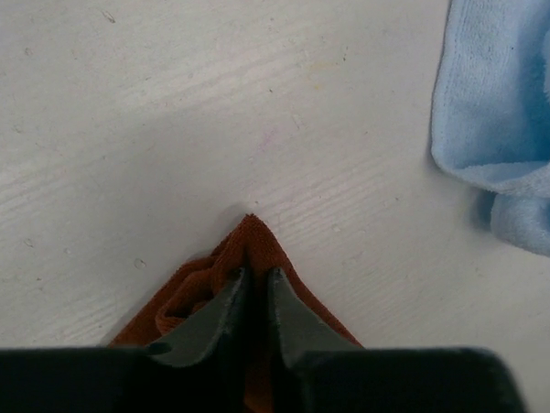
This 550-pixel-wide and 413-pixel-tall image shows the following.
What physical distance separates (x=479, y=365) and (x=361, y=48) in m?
0.149

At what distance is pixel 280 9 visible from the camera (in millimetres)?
143

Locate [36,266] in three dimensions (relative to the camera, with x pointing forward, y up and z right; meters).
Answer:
(0.139, -0.023, -0.093)

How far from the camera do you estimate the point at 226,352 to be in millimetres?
66

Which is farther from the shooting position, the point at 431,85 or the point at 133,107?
the point at 431,85

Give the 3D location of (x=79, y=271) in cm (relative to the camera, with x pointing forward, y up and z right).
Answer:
(14.3, -2.6, -7.9)

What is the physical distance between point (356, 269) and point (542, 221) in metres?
0.088

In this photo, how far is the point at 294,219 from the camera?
16.2 cm

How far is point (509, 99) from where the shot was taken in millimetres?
166

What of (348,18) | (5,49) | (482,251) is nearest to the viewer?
(5,49)

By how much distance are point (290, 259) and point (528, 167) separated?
4.49 inches

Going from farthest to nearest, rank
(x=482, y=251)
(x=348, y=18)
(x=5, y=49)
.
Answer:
(x=482, y=251), (x=348, y=18), (x=5, y=49)

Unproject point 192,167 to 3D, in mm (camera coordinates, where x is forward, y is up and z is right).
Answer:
(147, 16, -34)

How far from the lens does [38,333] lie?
0.144 metres

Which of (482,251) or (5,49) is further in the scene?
(482,251)

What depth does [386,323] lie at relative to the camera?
187 mm

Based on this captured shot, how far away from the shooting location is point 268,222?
0.159 metres

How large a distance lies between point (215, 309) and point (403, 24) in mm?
145

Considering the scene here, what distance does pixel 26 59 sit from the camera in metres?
0.126

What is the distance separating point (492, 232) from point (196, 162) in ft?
0.484

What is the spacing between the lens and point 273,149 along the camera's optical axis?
0.154 meters

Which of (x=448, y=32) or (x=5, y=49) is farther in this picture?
(x=448, y=32)

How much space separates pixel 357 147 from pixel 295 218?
0.043 meters
